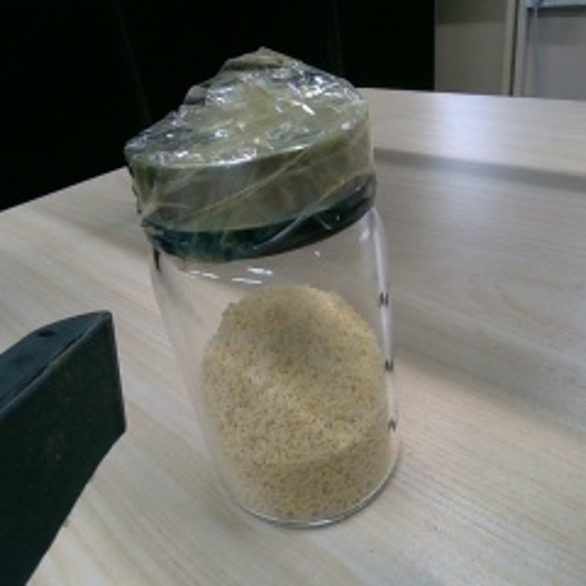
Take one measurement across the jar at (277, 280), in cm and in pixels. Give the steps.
True span ≈ 12.4 cm
Opposite edges: (232, 60), (327, 522)
Span in pixels = √((327 − 232)² + (522 − 60)²) = 472 px
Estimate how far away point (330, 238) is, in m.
0.112
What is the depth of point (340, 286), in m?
0.119
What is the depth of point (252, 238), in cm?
10.5
